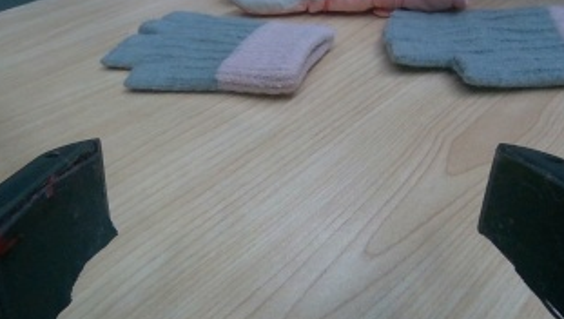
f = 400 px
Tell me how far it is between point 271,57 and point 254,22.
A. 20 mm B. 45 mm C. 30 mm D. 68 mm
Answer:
D. 68 mm
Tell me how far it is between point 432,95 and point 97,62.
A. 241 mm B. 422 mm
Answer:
A. 241 mm
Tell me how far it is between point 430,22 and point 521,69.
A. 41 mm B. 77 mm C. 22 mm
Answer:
B. 77 mm
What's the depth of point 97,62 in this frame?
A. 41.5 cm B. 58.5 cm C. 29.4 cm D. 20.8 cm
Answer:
C. 29.4 cm
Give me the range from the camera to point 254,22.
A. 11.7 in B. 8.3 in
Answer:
A. 11.7 in
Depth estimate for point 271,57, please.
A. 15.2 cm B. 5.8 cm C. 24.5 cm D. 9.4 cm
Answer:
C. 24.5 cm
